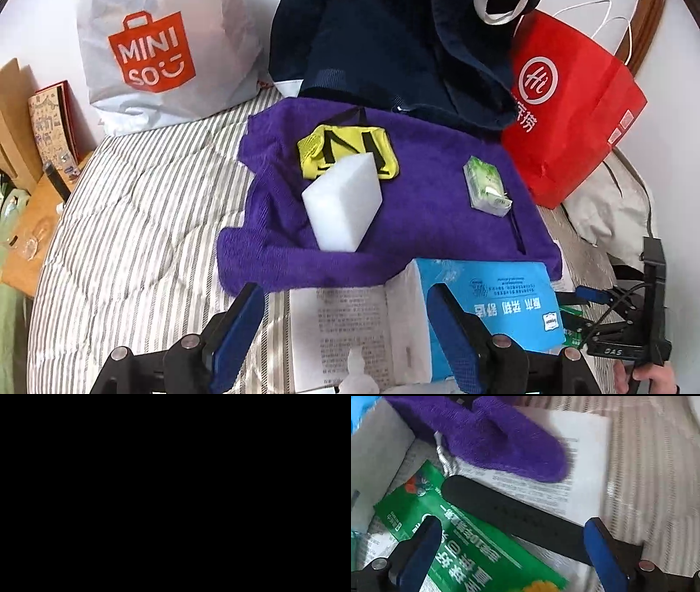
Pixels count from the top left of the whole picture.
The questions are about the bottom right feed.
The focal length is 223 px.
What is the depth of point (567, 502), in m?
0.135
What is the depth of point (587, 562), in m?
0.115
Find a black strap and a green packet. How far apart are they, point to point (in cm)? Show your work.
Black strap: at (527, 518), depth ≈ 12.8 cm
Green packet: at (479, 558), depth ≈ 11.5 cm
Offset across the image ≈ 3.4 cm
Depth offset = 12.8 − 11.5 = 1.3 cm
Total distance = √(offset across the image² + depth offset²) = √(3.4² + 1.3²) = 3.6 cm
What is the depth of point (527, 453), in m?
0.135
